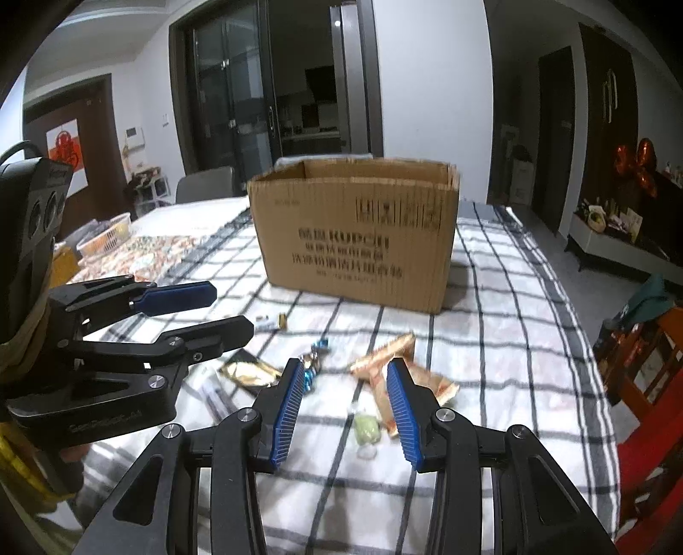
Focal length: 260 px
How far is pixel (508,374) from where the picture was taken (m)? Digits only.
0.221

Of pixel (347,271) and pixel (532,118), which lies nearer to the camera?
pixel (347,271)

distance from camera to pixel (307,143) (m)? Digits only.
3.128

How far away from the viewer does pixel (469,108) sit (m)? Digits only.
0.988

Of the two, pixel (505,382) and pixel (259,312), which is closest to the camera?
pixel (505,382)

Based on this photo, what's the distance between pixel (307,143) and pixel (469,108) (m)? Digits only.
2.662

